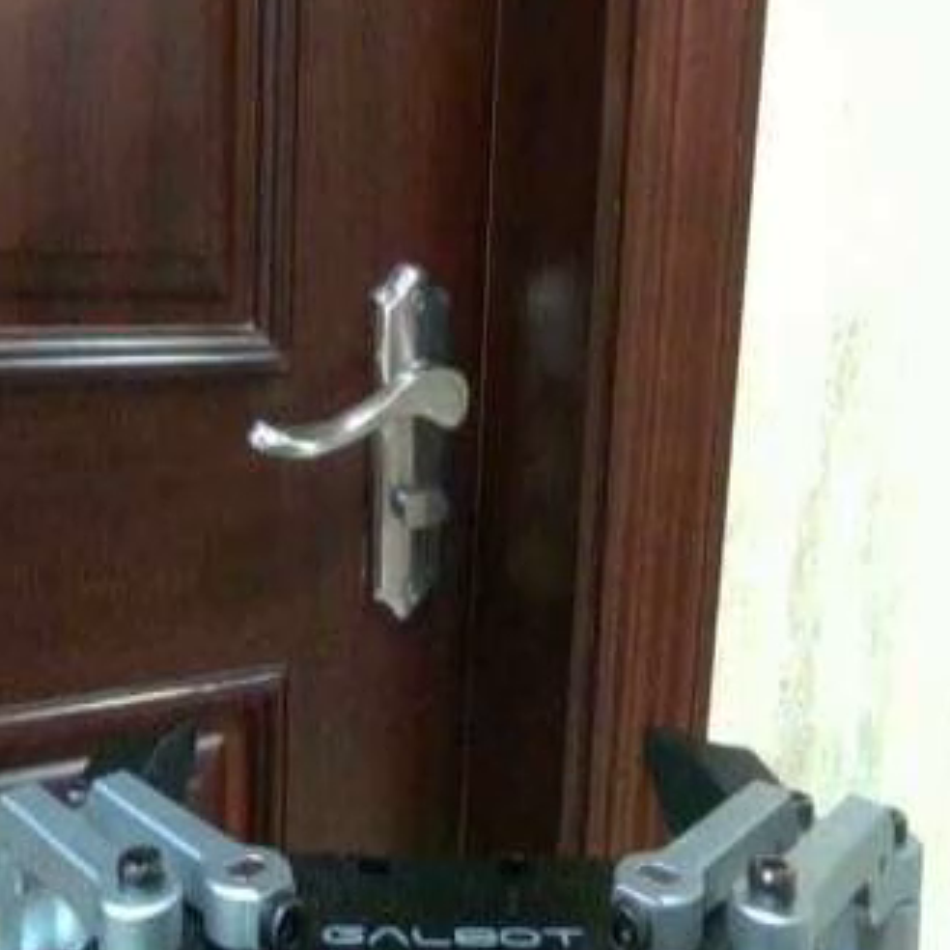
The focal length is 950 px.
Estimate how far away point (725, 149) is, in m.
0.467
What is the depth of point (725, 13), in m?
0.459
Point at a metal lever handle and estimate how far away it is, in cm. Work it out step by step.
Location: (430, 395)
Endpoints: (249, 439), (466, 390)
Size in the image = √((466 − 249)² + (439 − 390)²) = 222 px
Physical size ≈ 12.0 cm
Distance = focal length × physical size / size in the image = 950 × 12.0 / 222 = 51.4 cm
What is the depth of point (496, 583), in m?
0.561
